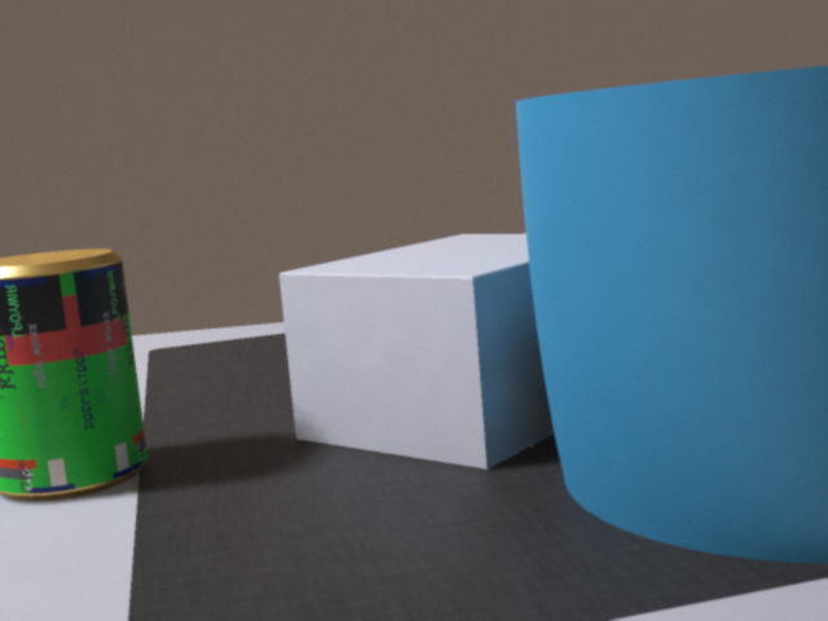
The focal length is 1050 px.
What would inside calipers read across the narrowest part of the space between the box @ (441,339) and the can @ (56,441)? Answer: 8 centimeters.
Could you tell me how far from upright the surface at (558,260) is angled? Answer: 2 degrees.
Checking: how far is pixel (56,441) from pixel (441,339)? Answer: 18 centimeters.
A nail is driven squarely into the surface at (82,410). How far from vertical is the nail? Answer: 90 degrees.
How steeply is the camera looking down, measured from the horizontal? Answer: 9 degrees.
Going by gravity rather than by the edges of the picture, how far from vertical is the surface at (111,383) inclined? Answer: 0 degrees.
